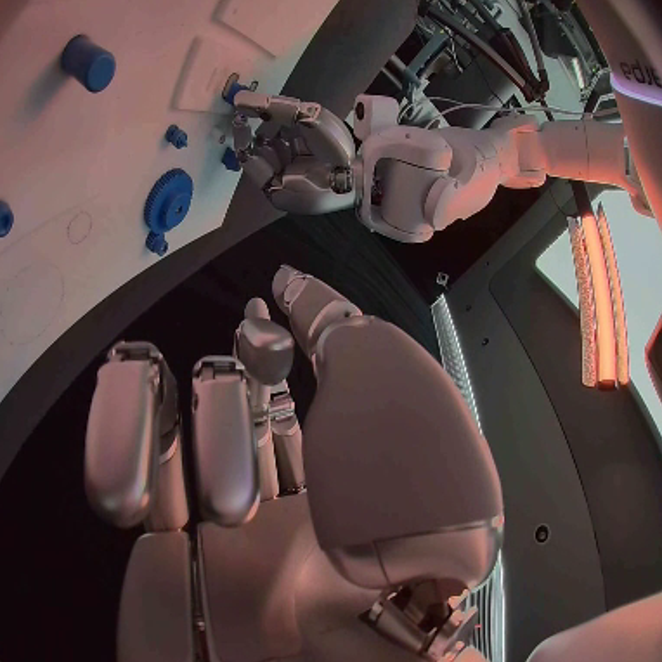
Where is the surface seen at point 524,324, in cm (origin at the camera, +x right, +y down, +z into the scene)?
(169.1, -7.9, 166.3)

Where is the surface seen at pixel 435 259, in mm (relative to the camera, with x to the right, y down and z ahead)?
(1372, -768, 2876)

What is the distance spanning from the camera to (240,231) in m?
0.48

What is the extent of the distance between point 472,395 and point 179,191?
7.026 feet

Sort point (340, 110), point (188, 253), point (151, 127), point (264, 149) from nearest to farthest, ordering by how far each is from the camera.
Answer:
point (151, 127)
point (264, 149)
point (188, 253)
point (340, 110)

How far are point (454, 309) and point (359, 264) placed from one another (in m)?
1.36

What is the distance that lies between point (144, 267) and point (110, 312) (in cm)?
6.3

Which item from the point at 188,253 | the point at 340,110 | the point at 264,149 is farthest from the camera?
the point at 340,110

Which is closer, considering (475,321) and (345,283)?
(345,283)

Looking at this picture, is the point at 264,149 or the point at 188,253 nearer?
the point at 264,149

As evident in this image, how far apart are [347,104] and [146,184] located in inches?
20.88

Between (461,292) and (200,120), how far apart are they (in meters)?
3.05

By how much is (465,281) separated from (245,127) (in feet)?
10.21

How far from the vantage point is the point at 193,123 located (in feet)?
0.55

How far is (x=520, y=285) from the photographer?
191.2cm

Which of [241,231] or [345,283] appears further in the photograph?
[345,283]

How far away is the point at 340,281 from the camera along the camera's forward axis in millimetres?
1725

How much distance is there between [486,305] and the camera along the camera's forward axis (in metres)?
2.19

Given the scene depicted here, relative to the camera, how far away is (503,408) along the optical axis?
1462 millimetres

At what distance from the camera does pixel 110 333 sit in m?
0.22

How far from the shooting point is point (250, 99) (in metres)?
0.17

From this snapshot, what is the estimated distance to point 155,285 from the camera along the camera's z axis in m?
0.28

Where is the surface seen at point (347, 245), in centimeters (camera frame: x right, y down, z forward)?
(15.4, -63.0, 210.6)
